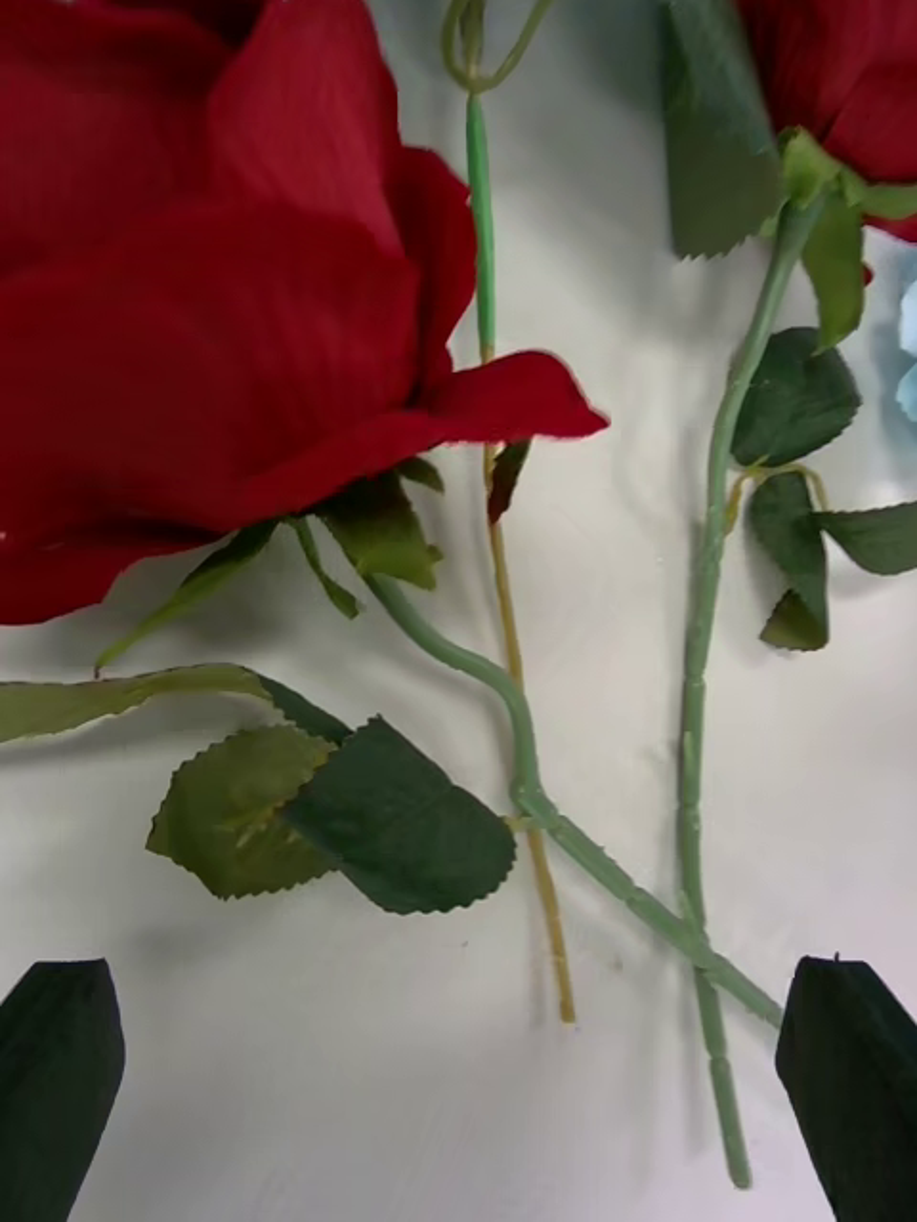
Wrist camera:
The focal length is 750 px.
the large green leaf at x=793, y=401 grip opening (inches): 1
the rose at x=205, y=270 camera distance (inches): 3
estimated depth of the thin green stem at x=526, y=791 (inches): 7
estimated depth of the large green leaf at x=793, y=401 (inches): 7
